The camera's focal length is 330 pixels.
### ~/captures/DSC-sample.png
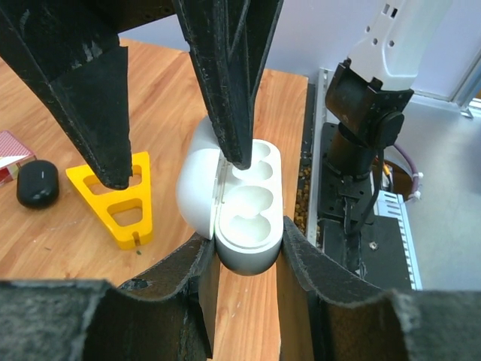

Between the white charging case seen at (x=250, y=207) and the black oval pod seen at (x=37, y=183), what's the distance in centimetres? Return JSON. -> {"estimate_cm": 32.3}
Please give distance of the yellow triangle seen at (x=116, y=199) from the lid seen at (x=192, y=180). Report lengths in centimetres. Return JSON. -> {"estimate_cm": 27.9}
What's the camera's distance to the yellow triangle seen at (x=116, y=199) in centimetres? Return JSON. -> {"estimate_cm": 35.9}
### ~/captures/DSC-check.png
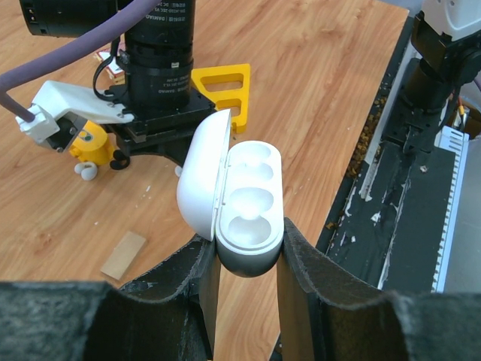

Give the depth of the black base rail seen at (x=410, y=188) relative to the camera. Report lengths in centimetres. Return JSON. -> {"estimate_cm": 41.0}
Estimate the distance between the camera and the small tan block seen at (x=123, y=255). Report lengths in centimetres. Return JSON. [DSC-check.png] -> {"estimate_cm": 34.7}
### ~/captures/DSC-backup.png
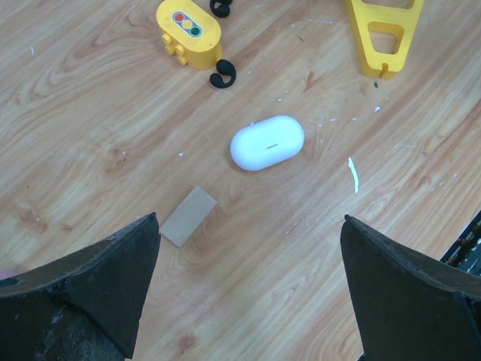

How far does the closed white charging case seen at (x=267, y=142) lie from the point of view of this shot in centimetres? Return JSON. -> {"estimate_cm": 27.9}
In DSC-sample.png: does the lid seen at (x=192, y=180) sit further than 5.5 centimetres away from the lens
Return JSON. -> {"estimate": true}
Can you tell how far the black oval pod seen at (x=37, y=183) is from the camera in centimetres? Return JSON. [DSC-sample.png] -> {"estimate_cm": 35.3}
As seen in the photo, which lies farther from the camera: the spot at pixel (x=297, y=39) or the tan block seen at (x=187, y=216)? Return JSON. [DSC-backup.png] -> {"estimate": "spot at pixel (x=297, y=39)"}
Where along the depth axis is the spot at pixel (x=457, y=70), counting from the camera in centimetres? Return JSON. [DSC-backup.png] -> {"estimate_cm": 32.4}
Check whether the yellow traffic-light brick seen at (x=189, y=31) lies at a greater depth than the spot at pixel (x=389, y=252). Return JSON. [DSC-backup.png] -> {"estimate": true}
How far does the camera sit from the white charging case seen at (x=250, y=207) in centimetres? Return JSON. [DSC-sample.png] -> {"estimate_cm": 11.7}
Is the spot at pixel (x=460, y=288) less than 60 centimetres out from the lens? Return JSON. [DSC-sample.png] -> {"estimate": true}
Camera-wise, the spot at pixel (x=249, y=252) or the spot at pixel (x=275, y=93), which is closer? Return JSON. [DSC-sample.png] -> {"estimate": "spot at pixel (x=249, y=252)"}
